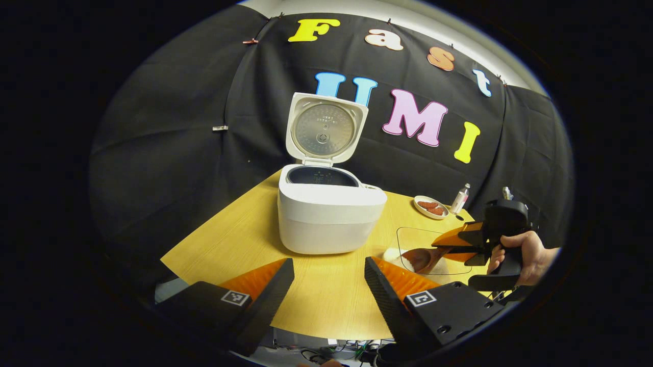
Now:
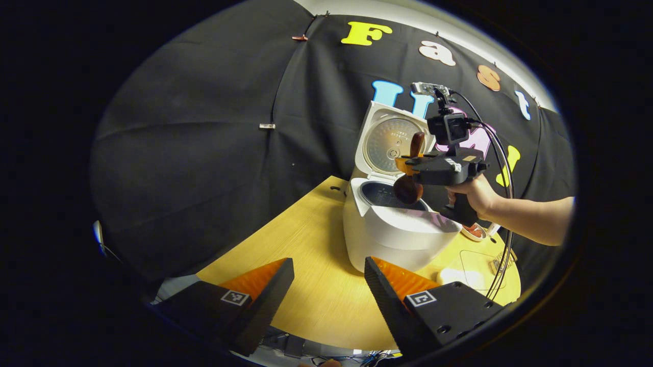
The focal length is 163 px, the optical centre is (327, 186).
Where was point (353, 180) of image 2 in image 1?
[285, 166]
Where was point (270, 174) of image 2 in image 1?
[228, 172]
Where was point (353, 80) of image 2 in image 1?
[298, 75]
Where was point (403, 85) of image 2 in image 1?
[346, 74]
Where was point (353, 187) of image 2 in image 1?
[282, 172]
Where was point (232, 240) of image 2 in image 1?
hidden
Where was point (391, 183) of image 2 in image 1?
[326, 167]
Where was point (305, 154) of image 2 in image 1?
[258, 150]
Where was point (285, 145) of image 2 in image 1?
[239, 144]
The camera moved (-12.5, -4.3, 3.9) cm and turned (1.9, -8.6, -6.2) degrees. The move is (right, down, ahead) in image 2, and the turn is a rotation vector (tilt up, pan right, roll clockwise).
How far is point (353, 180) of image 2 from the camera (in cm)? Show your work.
Same point in image 1: (285, 166)
Lens distortion: small
Without the rotation = (285, 166) rotated by (-1.9, 8.6, 6.2) degrees = (312, 169)
Shift in x = 312 − 353 = -41 px
Pixels from centre = 312 − 327 = -15 px
Depth = (focal length × move right − pixels from centre × move ahead) / shift = (163 × (-12.5) − (-15) × 3.9) / (-41) = (-2037.5 − (-58.5)) / (-41) = -1979 / (-41) = 48.3 cm
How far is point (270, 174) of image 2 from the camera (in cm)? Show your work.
Same point in image 1: (228, 172)
Lens distortion: too large to triangulate
Estimated depth ≈ 94.4 cm
